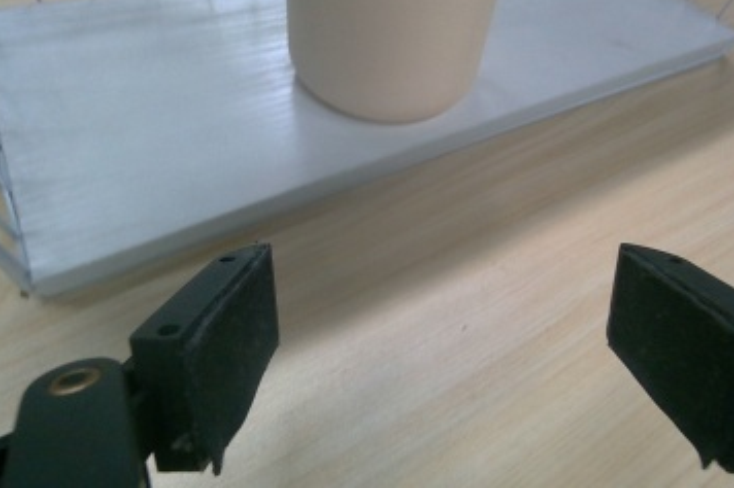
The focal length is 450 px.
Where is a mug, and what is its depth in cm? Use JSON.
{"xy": [390, 50], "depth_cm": 16.2}
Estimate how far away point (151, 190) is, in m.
0.16
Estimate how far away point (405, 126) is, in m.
0.20
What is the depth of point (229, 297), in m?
0.08
